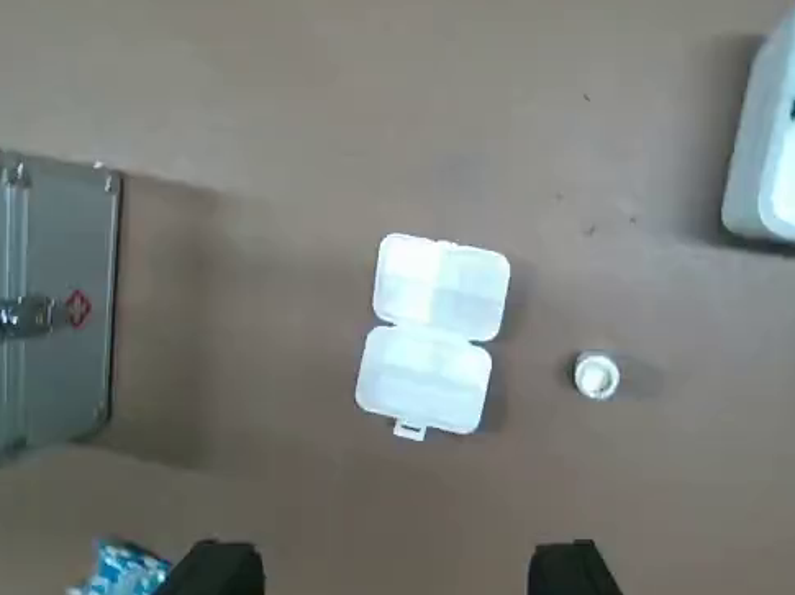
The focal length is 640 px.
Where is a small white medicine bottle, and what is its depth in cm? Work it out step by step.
Location: (595, 376)
Endpoints: (572, 376), (620, 376)
Span in pixels = 620 - 572 = 48 px
Actual span: about 3.5 cm
Distance from the camera = focal length * actual span / span in pixels = 640 * 3.5 / 48 = 46.7 cm
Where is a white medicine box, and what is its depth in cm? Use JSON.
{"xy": [433, 333], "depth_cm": 53.5}
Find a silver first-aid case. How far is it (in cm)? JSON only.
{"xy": [7, 307], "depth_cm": 47.4}
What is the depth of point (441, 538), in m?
0.581
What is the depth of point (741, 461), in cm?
52.0
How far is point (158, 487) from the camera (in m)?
0.628
